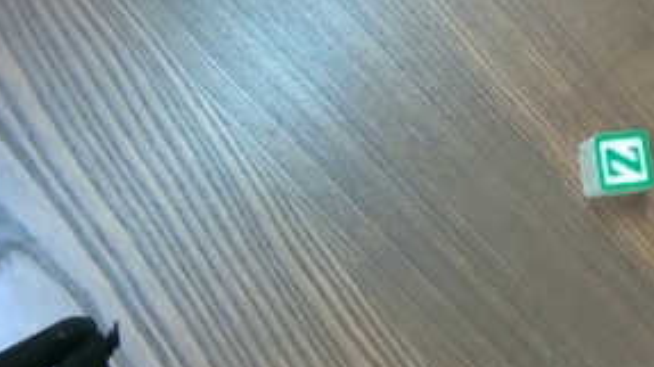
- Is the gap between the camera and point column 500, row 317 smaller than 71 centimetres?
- yes
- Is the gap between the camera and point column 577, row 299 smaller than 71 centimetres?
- yes
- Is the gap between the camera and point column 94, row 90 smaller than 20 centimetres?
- no
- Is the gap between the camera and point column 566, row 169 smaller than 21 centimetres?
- no
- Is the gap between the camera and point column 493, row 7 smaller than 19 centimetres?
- no
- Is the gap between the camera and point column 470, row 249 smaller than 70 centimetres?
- yes
